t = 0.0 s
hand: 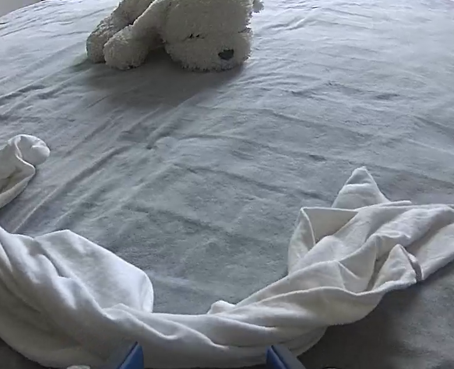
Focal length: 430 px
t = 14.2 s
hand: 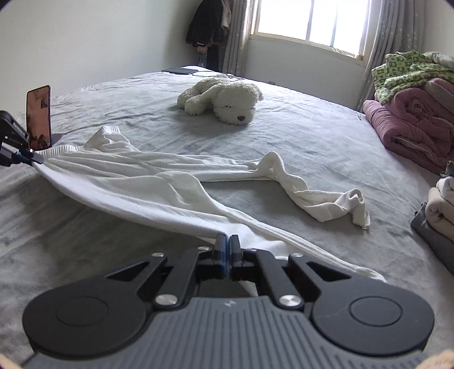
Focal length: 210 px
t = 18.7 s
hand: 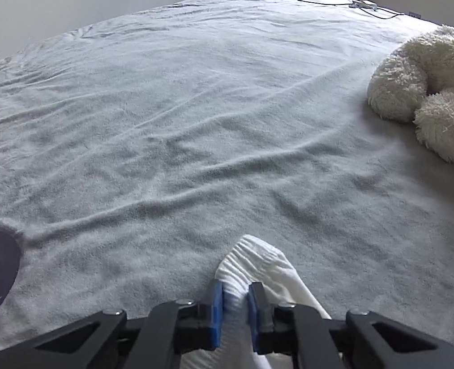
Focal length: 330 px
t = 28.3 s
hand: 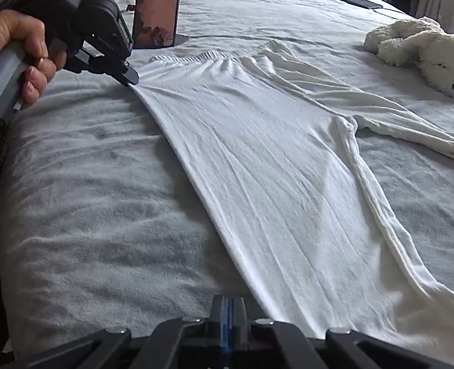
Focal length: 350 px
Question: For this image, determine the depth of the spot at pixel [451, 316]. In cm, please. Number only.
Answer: 16.8

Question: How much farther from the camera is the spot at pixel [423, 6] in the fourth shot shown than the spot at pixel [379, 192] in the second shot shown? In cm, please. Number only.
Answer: 168.4

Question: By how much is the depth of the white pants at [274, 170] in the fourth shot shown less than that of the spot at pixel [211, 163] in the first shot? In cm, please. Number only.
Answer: 7.7

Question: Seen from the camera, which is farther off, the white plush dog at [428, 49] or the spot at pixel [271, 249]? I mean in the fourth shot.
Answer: white plush dog at [428, 49]

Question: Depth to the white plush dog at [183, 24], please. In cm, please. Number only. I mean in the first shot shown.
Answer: 53.1

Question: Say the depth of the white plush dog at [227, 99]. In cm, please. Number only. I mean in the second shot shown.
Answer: 52.9

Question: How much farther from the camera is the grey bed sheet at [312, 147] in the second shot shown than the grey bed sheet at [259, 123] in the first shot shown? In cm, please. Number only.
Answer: 9.2

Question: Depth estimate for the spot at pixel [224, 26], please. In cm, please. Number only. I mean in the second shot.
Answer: 191.7

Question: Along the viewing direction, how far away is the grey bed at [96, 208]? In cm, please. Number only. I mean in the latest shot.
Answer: 23.1

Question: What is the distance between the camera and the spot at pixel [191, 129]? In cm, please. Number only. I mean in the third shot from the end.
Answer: 49.0

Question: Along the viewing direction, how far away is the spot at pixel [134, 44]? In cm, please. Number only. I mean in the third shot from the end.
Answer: 156.5

